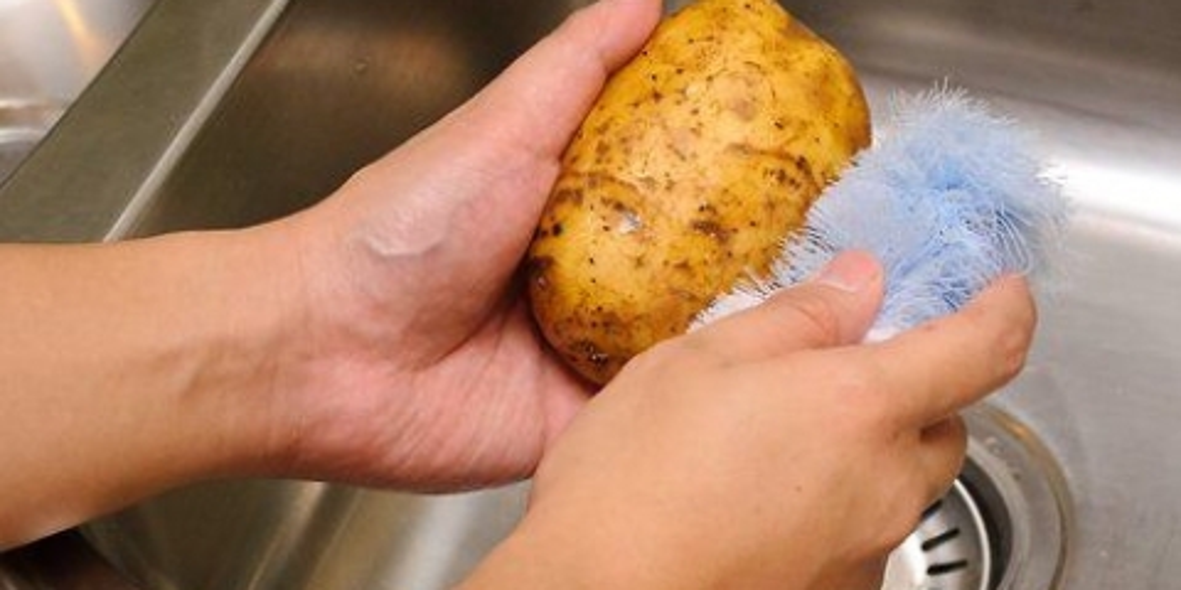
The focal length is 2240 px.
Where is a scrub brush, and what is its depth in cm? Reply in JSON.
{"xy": [926, 212], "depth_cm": 60.6}
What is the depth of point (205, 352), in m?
0.65
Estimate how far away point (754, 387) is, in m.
0.54
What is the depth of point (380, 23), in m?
0.79
